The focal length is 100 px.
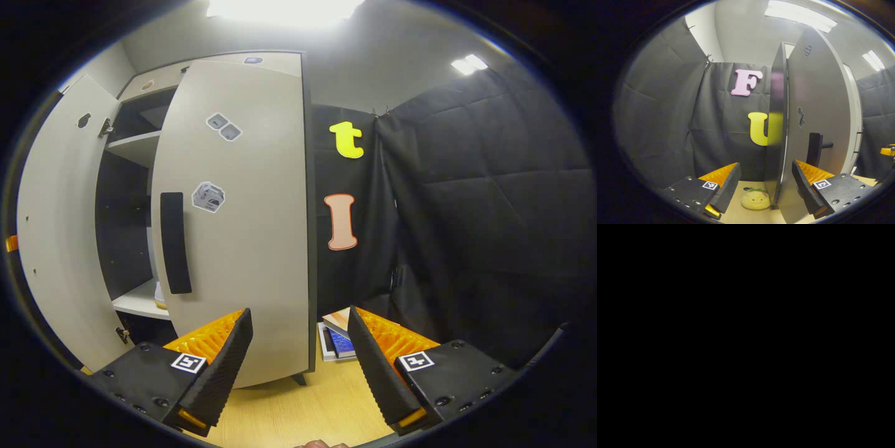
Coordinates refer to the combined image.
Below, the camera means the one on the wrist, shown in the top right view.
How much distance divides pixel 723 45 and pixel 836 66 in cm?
258.2

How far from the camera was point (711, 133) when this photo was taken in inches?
33.93

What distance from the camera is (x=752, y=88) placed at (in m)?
0.939

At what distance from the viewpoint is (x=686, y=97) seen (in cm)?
76.6

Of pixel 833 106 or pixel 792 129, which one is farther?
pixel 792 129

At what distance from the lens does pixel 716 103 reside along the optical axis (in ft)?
2.996

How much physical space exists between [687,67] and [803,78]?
35.54 inches

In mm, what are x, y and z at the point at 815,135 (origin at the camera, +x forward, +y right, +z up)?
(117, 102, -41)

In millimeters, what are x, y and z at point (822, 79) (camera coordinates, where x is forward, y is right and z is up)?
(154, 160, 81)

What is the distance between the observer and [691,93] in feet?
2.733

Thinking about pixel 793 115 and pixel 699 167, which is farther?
pixel 699 167

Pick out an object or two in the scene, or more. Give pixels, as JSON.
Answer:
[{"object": "tan floor", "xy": [738, 214]}, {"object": "small yellow smiling plush toy", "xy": [755, 200]}]

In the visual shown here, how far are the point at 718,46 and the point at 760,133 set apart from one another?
230.5 cm

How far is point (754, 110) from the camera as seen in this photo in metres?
0.897

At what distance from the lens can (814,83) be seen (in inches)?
7.56

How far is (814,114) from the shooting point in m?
0.188

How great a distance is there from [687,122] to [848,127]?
99.1cm

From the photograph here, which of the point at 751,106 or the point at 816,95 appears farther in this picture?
the point at 751,106
